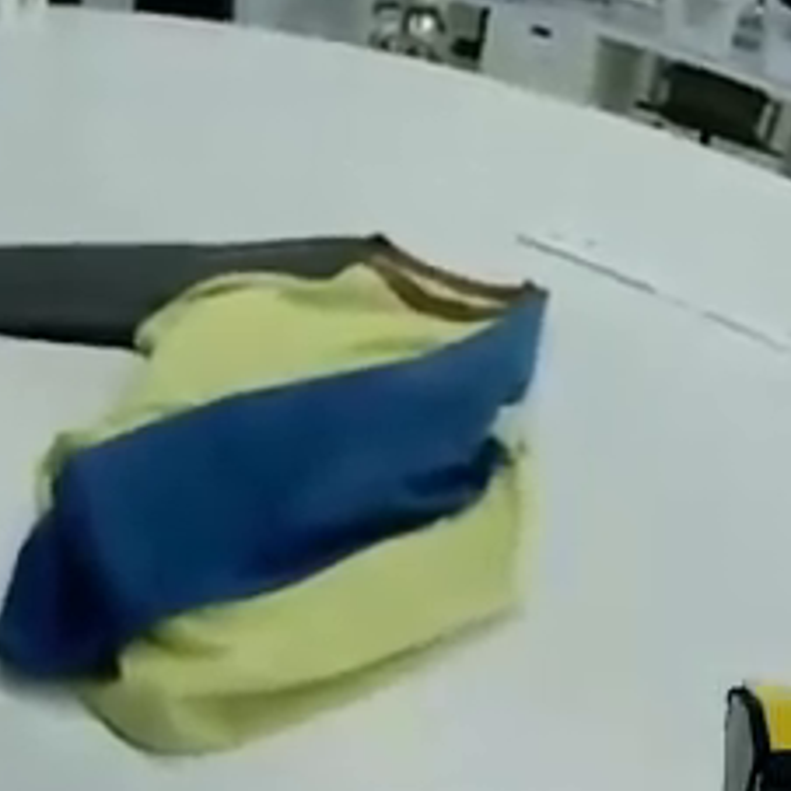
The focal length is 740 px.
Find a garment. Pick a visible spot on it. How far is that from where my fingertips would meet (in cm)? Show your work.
Where the fingertips would meet: at (355, 684), depth ≈ 12.8 cm
Garment: at (295, 502), depth ≈ 32.8 cm
Forward = object depth − fingertip depth = 32.8 − 12.8 = 20.0 cm
Right of the fingertips ≈ -1.0 cm
Down from the fingertips ≈ -0.2 cm
Distance = √(forward² + right² + down²) = √(20.0² + (-1.0)² + (-0.2)²) = 20.0 cm
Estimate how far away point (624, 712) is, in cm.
26.4
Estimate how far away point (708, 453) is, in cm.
40.1
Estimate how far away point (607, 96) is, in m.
2.386
